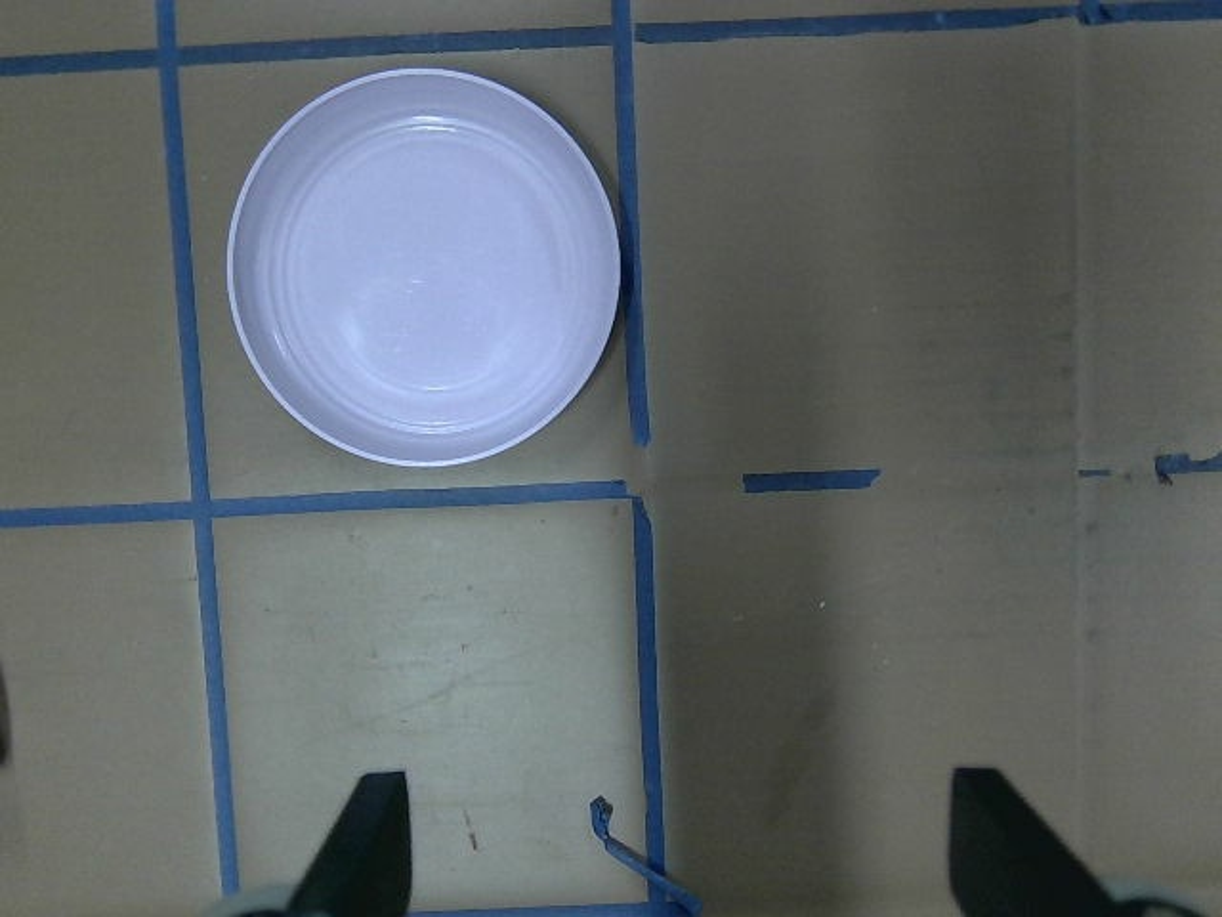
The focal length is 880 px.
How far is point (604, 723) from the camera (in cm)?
49.0
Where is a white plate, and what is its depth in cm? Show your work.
Location: (424, 266)
Endpoints: (423, 69), (423, 467)
Size in the image = 467 - 69 = 398 px
Physical size ≈ 20.1 cm
Depth = focal length * physical size / size in the image = 880 * 20.1 / 398 = 44.4 cm
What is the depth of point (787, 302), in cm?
47.3
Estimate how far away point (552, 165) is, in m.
0.457
